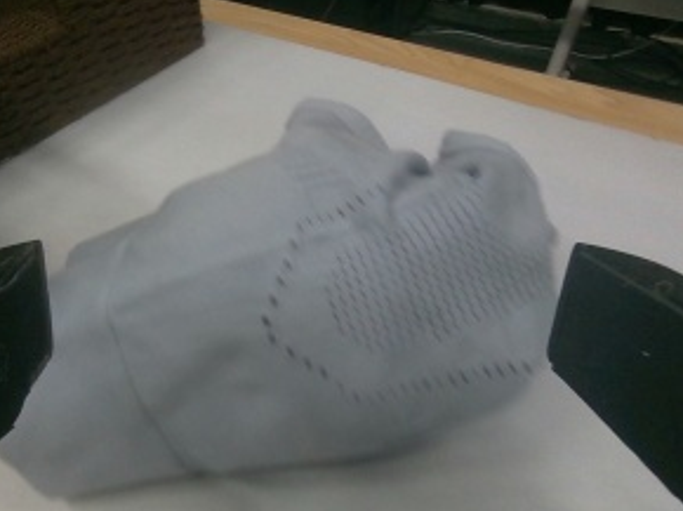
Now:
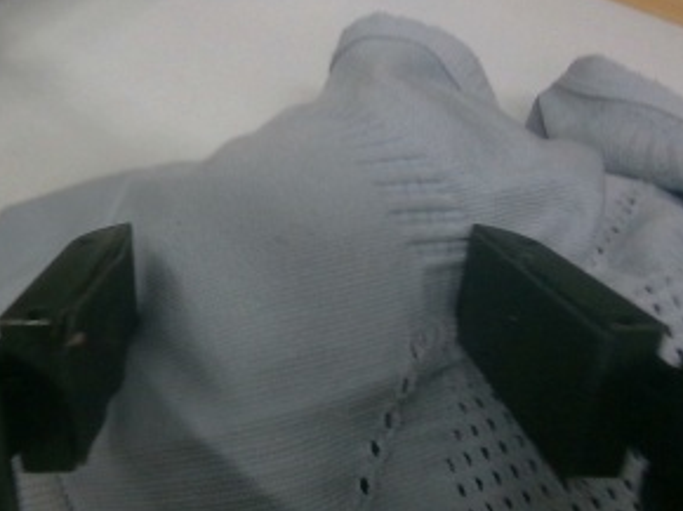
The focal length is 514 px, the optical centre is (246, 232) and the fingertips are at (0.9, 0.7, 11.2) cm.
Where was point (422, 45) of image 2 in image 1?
[332, 112]
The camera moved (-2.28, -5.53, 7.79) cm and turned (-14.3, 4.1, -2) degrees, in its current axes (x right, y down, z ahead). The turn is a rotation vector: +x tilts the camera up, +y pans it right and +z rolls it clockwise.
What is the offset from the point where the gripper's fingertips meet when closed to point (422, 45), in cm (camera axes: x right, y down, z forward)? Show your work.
Match in image 1: (332, 112)
Lens distortion: small
Corrected for the turn = (332, 112) rotated by (14.3, -4.1, 2) degrees = (308, -30)
Shift in x = 308 − 422 = -114 px
Pixels from centre = 308 − 246 = 62 px
Depth = (focal length × move right − pixels from centre × move ahead) ÷ shift = (514 × (-2.28) − 62 × 7.79) ÷ (-114) = (-1171.92 − 482.98) ÷ (-114) = -1654.9 ÷ (-114) = 14.5 cm
Right of the camera = (x − centre x) × depth ÷ focal length = (422 − 246) × 14.5 ÷ 514 = 5.0 cm
Down from the camera = (y − centre y) × depth ÷ focal length = (45 − 232) × 14.5 ÷ 514 = -5.3 cm
From the fingertips = (right, down, depth) − fingertips = (5.0, -5.3, 14.5) − (0.9, 0.7, 11.2) = (4.1, -6.0, 3.3) cm
Is that point where the fingertips would close? no
